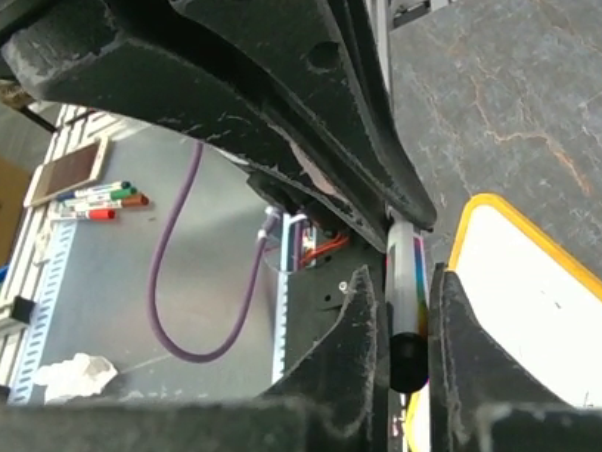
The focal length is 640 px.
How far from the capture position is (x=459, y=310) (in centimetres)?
11.0

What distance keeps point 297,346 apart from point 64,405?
539mm

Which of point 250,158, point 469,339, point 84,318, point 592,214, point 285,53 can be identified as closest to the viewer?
point 469,339

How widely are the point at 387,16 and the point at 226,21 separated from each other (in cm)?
65.4

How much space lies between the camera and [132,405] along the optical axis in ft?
0.12

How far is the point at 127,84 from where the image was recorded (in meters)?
0.12

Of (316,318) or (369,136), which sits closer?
(369,136)

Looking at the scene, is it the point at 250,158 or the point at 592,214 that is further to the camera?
the point at 592,214

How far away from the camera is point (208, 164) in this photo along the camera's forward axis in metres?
0.78

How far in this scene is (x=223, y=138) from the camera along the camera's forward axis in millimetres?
151

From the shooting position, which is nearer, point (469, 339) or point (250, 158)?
point (469, 339)

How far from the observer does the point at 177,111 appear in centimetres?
13.8

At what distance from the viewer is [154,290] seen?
0.71 metres

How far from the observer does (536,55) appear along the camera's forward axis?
56.1 cm

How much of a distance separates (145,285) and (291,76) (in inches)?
24.98

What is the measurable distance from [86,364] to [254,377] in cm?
20.6

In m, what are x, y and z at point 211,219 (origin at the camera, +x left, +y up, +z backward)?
(0.094, 0.008, -0.730)

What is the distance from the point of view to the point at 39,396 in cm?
75.6

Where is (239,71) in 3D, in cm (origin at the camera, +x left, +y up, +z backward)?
(1.3, 3.3, -14.1)

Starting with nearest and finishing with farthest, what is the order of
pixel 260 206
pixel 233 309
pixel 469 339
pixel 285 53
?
pixel 469 339
pixel 285 53
pixel 233 309
pixel 260 206

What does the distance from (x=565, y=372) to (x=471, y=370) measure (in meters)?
0.23

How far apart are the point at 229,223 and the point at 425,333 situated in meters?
0.61

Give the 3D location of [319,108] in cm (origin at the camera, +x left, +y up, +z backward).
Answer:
(-0.5, 2.8, -15.1)
